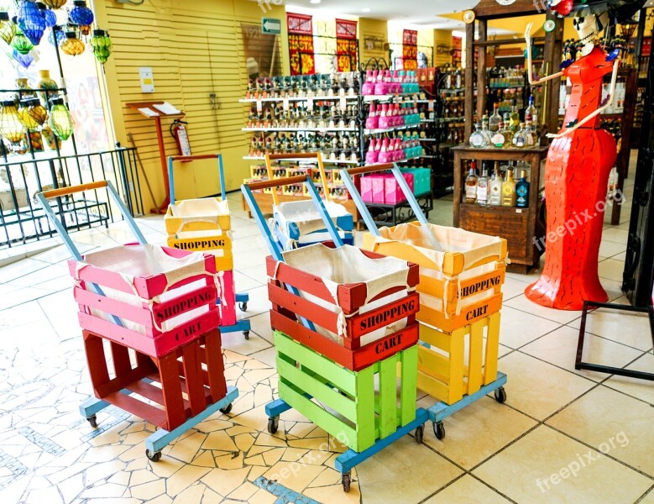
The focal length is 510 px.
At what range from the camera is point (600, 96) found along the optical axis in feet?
11.7

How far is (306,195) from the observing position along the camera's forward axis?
6742 mm

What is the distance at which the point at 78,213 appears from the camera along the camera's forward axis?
771cm

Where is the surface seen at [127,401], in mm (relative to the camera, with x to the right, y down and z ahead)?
(-1015, 761, 2584)

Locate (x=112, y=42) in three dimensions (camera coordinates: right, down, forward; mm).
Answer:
(-3033, -2956, 7180)

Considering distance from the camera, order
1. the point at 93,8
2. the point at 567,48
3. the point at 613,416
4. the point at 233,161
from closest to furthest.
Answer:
1. the point at 613,416
2. the point at 567,48
3. the point at 93,8
4. the point at 233,161

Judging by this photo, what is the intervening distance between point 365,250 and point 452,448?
101 cm

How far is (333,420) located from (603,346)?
6.65 feet

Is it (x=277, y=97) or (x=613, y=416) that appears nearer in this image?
(x=613, y=416)

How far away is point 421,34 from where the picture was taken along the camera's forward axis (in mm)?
16203

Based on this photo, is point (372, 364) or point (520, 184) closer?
point (372, 364)

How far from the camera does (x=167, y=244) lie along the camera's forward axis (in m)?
3.31

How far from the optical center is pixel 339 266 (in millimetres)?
2576

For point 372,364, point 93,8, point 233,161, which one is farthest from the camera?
point 233,161

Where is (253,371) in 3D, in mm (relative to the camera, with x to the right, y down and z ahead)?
(-457, 740, 3146)

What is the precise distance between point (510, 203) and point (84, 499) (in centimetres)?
381

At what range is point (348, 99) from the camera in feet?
21.3

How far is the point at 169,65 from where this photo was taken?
26.4ft

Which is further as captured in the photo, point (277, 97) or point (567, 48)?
point (277, 97)

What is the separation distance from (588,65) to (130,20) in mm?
6402

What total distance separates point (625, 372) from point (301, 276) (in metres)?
1.99

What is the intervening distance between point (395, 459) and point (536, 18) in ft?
48.7

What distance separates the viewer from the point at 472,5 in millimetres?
11625
